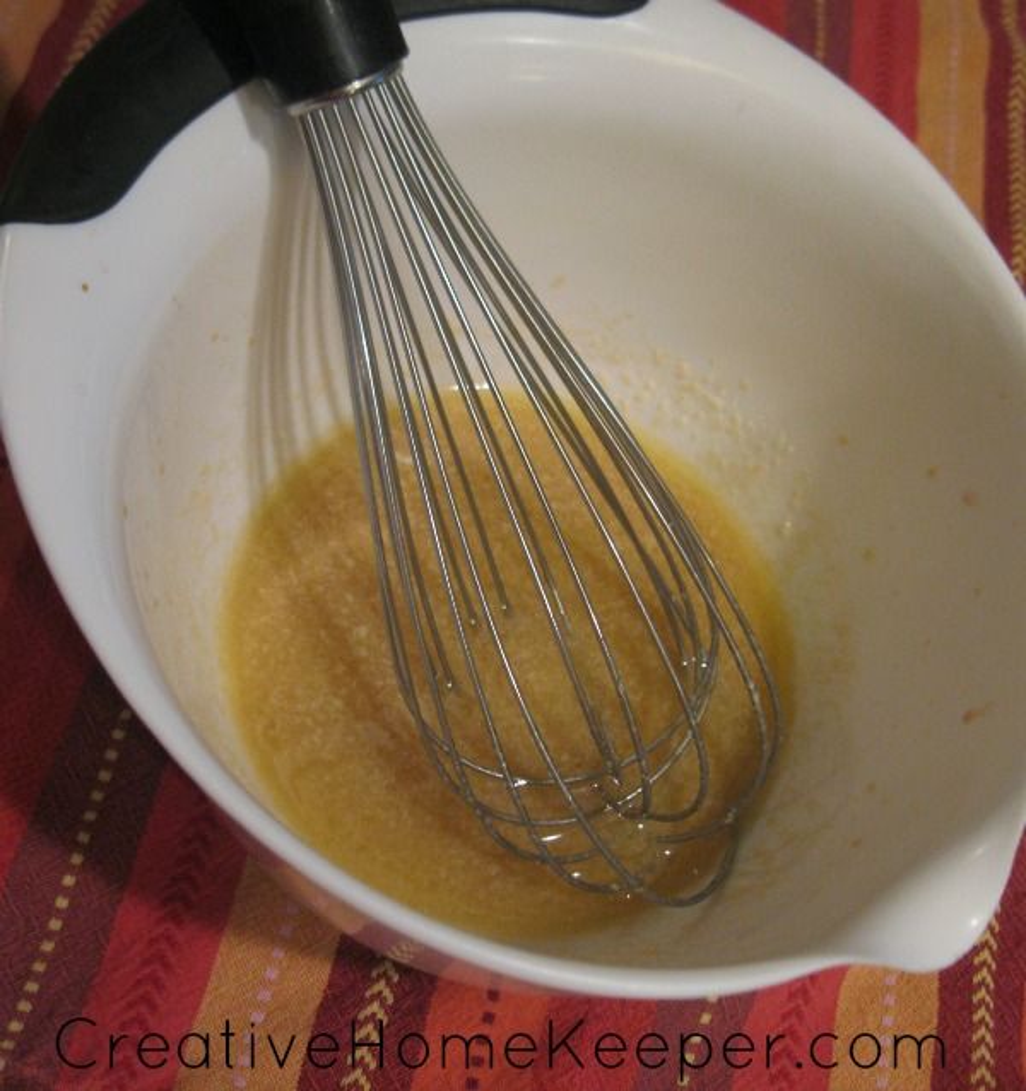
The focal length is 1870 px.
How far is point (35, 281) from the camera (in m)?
0.295
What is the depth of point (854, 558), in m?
0.365
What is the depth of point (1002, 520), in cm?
32.7
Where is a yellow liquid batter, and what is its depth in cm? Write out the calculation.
Position in the image: (371, 732)
Opposite edges: (223, 655), (756, 748)
Size in pixels = sqrt((756 - 223)^2 + (748 - 655)^2) = 541 px
Actual size: about 10.4 cm
Distance from the camera = focal length * actual size / size in pixels = 1870 * 10.4 / 541 = 35.9 cm
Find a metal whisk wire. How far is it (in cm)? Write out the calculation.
Position in the image: (464, 582)
Opposite edges: (347, 96), (669, 903)
Size in pixels = sqrt((669 - 347)^2 + (903 - 96)^2) = 869 px
Actual size: about 16.3 cm
Distance from the camera = focal length * actual size / size in pixels = 1870 * 16.3 / 869 = 35.1 cm
